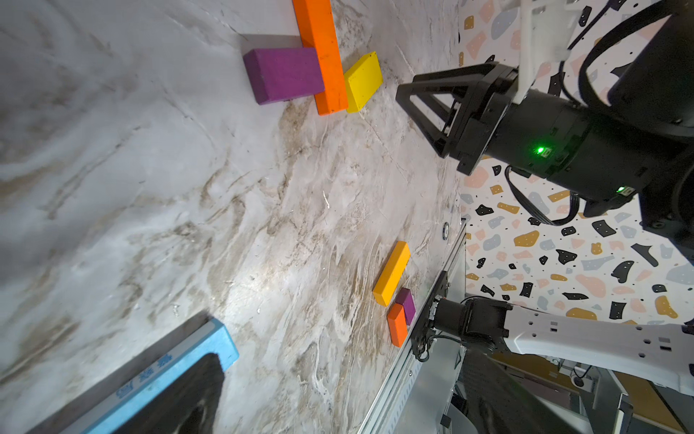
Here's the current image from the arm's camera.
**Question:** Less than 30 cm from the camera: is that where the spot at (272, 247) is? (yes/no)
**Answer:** yes

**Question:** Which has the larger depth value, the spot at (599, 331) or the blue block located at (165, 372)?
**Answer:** the spot at (599, 331)

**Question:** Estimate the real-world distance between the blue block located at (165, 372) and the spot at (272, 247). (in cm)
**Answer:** approx. 9.4 cm

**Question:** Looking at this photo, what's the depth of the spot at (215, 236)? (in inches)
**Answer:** approx. 6.2 in

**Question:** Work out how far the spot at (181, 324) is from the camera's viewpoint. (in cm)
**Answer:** approx. 14.8 cm

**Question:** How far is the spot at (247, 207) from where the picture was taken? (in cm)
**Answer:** approx. 17.4 cm

